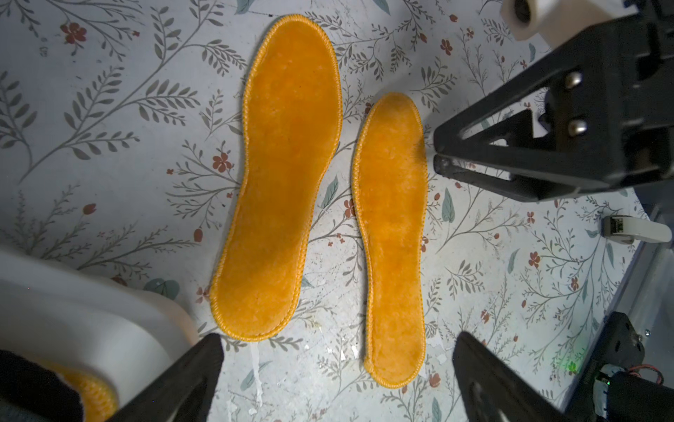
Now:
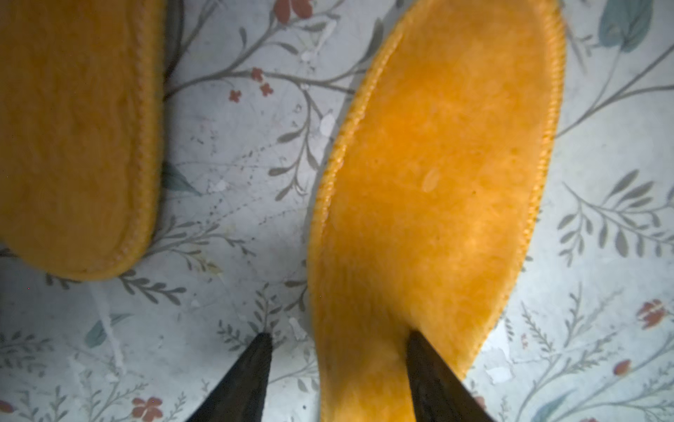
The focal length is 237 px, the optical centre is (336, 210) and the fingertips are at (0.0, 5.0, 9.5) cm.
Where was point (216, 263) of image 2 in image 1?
[318, 321]
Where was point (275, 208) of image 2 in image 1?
[345, 289]
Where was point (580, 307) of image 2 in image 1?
[462, 317]
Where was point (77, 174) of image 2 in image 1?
[270, 284]
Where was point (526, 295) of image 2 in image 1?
[443, 315]
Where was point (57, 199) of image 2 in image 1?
[258, 297]
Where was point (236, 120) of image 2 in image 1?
[330, 253]
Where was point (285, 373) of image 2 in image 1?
[350, 382]
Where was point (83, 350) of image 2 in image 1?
[238, 393]
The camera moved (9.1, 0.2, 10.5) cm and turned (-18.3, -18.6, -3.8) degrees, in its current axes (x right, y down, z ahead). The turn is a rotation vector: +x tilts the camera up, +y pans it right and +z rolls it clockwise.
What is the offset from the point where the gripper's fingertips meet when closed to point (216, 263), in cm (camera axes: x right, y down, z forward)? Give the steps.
In image 1: (318, 321)
Lens distortion: small
Corrected for the turn = (318, 321) rotated by (18.3, 18.6, 3.8) degrees = (390, 240)
Parallax in x = 390 - 216 = 174 px
Pixels from centre = 390 - 336 = 54 px
Depth = (focal length * move right - pixels from centre * move ahead) / parallax = (237 * 9.1 - 54 * 10.5) / 174 = (2156.7 - 567) / 174 = 1589.7 / 174 = 9.1 cm
Right of the camera ~ -4.7 cm
Down from the camera ~ 1.9 cm
Offset = (right, down, depth) - fingertips = (-4.7, 1.9, 9.1) - (0.0, 5.0, 9.5) = (-4.7, -3.1, -0.4) cm
Between the fingers? no
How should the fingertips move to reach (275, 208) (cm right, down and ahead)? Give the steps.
In image 1: (345, 289)
Lens distortion: small
Corrected for the turn = (345, 289) rotated by (18.3, 18.6, 3.8) degrees = (421, 215)
Parallax in x = 421 - 275 = 146 px
Pixels from centre = 421 - 336 = 85 px
Depth = (focal length * move right - pixels from centre * move ahead) / parallax = (237 * 9.1 - 85 * 10.5) / 146 = (2156.7 - 892.5) / 146 = 1264.2 / 146 = 8.7 cm
Right of the camera = (x - centre x) * depth / focal length = (275 - 336) * 8.7 / 237 = -2.2 cm
Down from the camera = (y - centre y) * depth / focal length = (208 - 210) * 8.7 / 237 = -0.1 cm
Offset = (right, down, depth) - fingertips = (-2.2, -0.1, 8.7) - (0.0, 5.0, 9.5) = (-2.2, -5.1, -0.8) cm
Between the fingers? no
